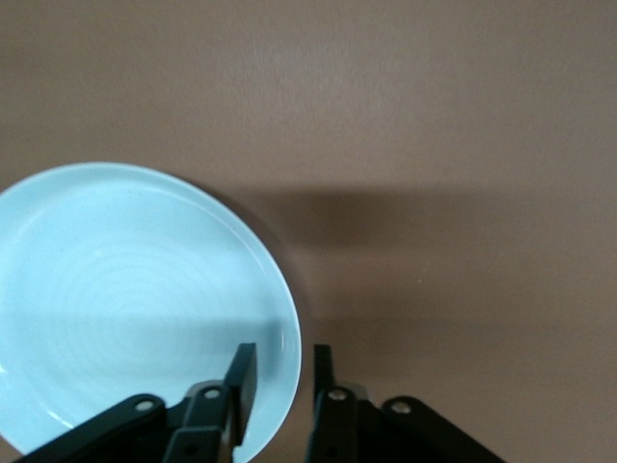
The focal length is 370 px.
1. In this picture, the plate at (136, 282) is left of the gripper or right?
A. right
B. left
B.
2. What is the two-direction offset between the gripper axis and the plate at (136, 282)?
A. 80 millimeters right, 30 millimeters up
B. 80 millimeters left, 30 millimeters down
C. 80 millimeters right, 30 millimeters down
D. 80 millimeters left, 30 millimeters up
D.
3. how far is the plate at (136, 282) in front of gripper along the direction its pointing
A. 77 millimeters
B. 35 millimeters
B.
